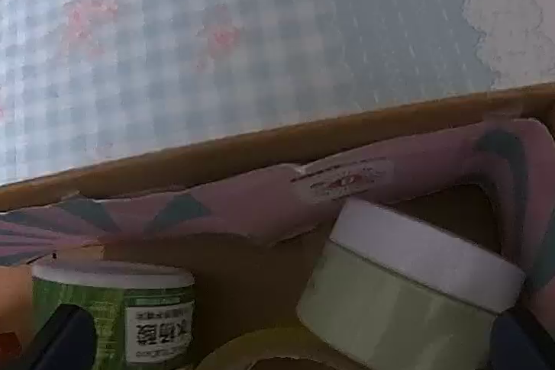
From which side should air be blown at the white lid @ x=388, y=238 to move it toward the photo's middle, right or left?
Right
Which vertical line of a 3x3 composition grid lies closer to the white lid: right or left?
Right
